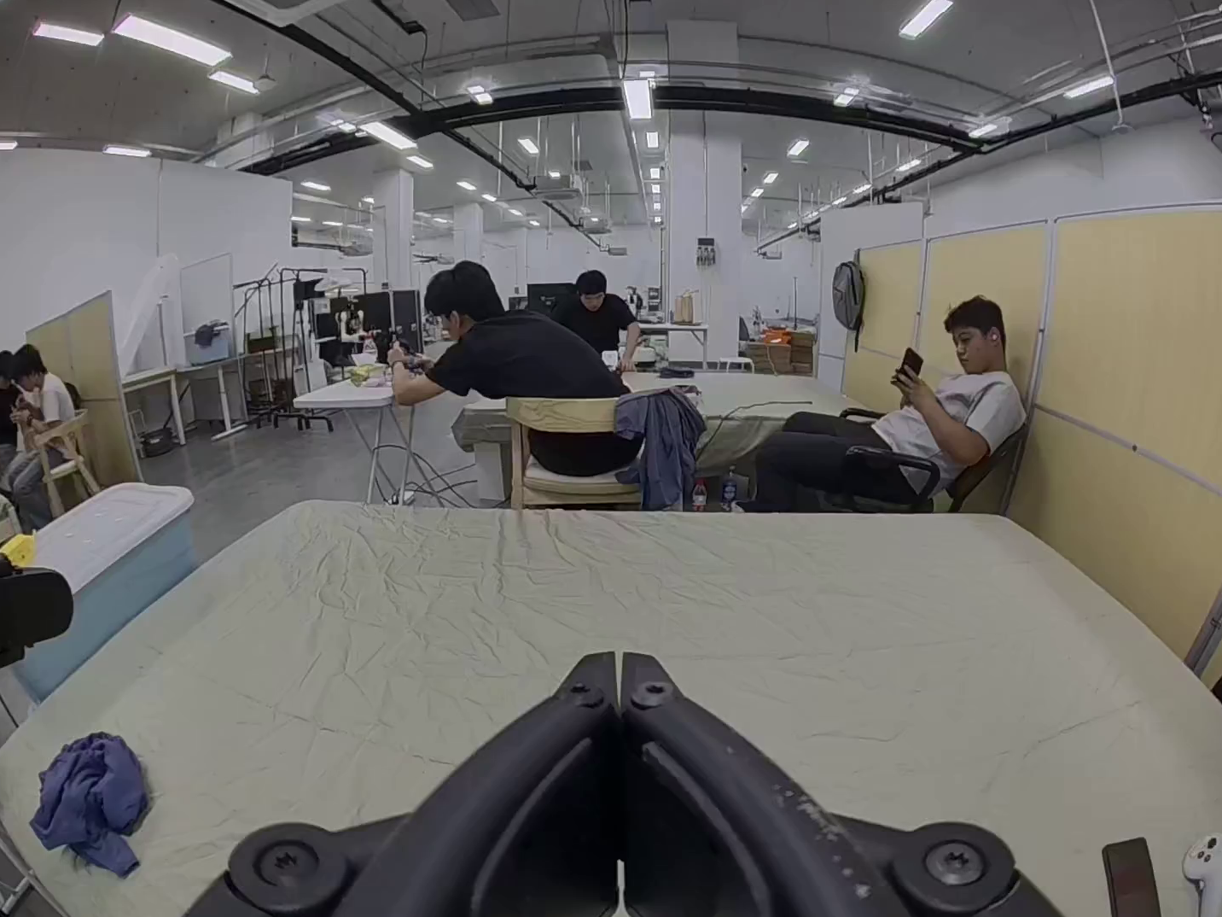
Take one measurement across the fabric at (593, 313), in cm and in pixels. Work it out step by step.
True size ≈ 45.2 cm
Endpoints: (569, 294), (621, 334)
Apparent size = √((621 - 569)² + (334 - 294)²) = 66 px
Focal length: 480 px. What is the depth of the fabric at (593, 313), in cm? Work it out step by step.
Distance = focal length · true size / apparent size = 480 · 45.2 / 66 = 328.7 cm
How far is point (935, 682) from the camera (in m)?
0.56
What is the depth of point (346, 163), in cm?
600.8
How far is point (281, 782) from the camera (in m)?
0.39
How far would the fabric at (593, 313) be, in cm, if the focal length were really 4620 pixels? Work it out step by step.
Distance = focal length · true size / apparent size = 4620 · 45.2 / 66 = 3164.0 cm
